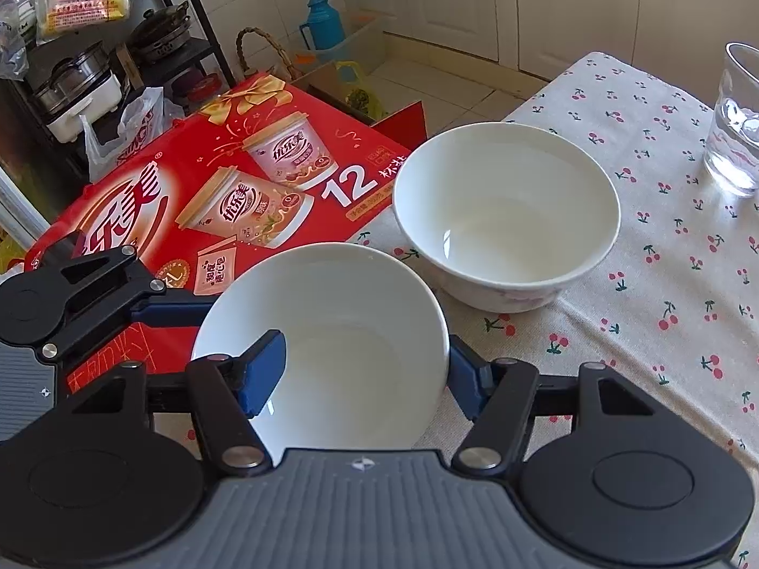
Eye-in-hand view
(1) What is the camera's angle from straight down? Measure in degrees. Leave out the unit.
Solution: 33
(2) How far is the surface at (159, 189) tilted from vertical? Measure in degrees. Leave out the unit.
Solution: 88
